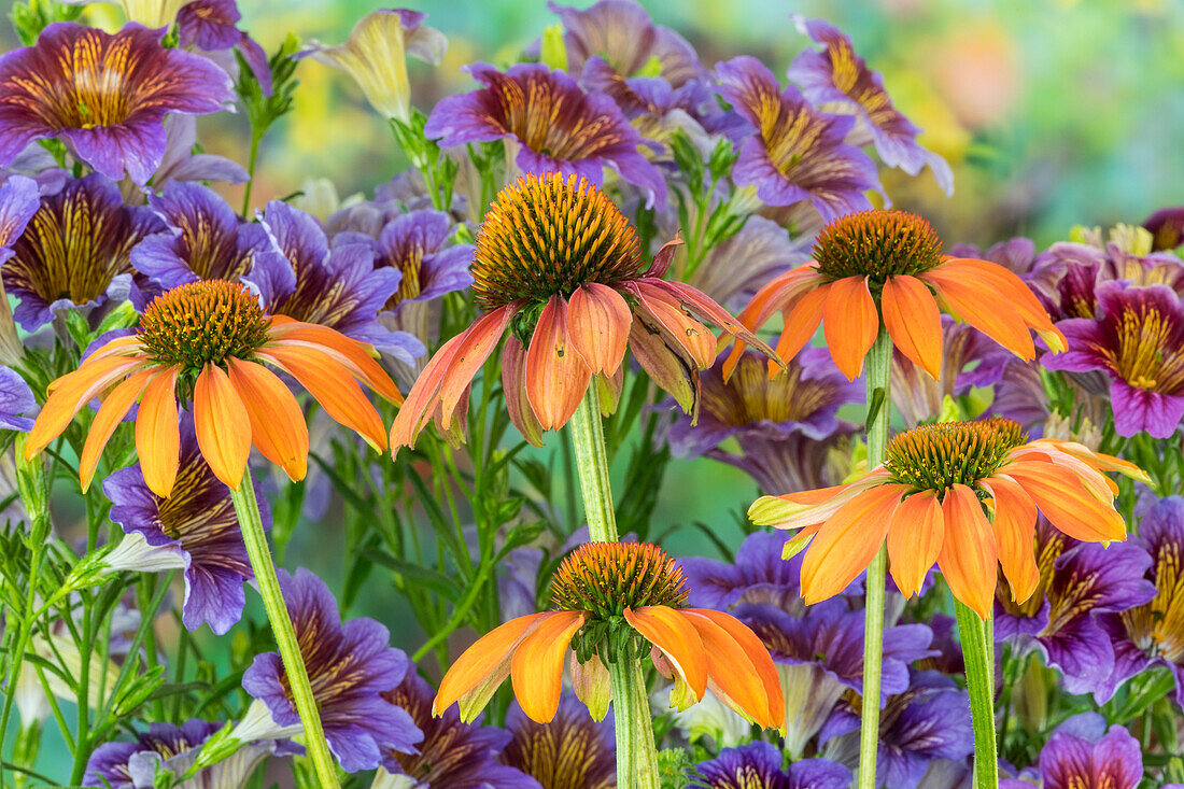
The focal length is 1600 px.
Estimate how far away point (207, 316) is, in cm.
34.1
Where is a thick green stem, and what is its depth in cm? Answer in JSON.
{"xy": [981, 692], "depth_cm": 32.6}
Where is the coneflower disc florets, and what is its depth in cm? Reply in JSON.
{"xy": [551, 242], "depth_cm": 32.5}
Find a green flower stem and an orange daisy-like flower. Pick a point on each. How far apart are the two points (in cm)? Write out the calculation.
Green flower stem: pixel (593, 467), depth ≈ 31.9 cm
Orange daisy-like flower: pixel (950, 510), depth ≈ 31.8 cm
Difference across the image ≈ 7.1 cm
Depth difference = 31.9 − 31.8 = 0.1 cm
Straight-line distance = √(difference across the image² + depth difference²) = √(7.1² + 0.1²) = 7.1 cm
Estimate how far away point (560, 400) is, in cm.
30.5
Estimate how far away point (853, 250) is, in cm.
36.9
